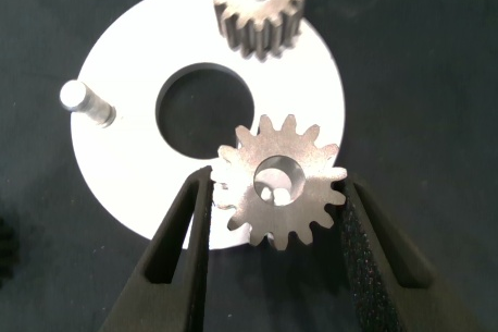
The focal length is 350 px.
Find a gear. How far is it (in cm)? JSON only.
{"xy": [247, 180], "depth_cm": 10.6}
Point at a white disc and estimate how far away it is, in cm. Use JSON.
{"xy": [162, 39], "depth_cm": 18.4}
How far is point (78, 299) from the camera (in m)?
0.175
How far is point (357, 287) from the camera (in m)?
0.097
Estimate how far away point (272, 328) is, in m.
0.171
